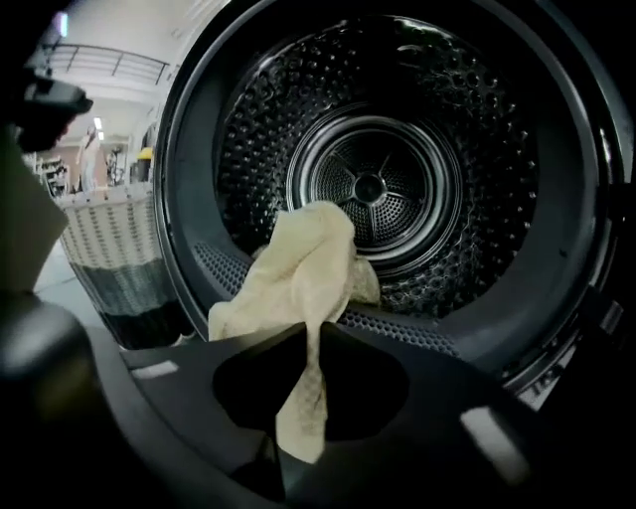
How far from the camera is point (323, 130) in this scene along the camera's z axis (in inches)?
16.19

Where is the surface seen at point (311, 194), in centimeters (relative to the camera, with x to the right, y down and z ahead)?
(-1.6, -19.7, 51.0)

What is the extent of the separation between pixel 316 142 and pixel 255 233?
0.36m

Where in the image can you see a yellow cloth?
(297, 267)

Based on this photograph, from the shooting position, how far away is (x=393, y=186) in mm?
416

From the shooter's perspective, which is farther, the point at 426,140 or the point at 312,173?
the point at 312,173

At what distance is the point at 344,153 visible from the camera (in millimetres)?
440

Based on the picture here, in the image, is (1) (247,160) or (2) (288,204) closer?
(1) (247,160)

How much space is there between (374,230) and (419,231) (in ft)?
0.47

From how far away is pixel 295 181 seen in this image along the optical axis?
1.634ft

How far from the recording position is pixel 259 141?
12.61 inches

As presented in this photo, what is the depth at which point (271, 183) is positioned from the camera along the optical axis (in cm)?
42.5

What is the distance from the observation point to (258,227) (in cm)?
38.7

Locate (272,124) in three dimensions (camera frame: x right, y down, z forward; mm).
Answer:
(-112, -326, 315)

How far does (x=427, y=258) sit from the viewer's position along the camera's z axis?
0.39m

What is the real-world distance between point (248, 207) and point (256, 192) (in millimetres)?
52

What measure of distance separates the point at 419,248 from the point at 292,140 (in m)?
0.52

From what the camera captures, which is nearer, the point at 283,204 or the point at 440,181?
the point at 440,181
